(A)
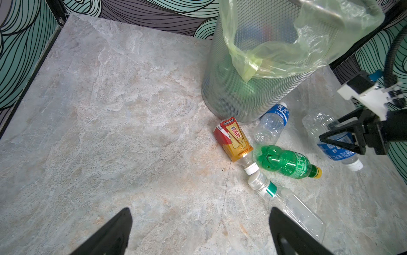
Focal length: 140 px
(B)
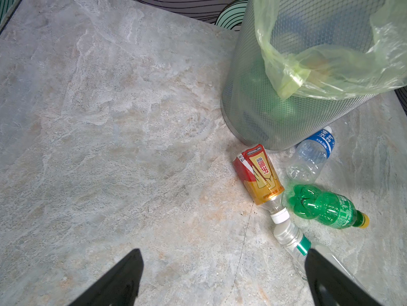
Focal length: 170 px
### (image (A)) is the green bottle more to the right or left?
right

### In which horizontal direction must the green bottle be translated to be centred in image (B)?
left

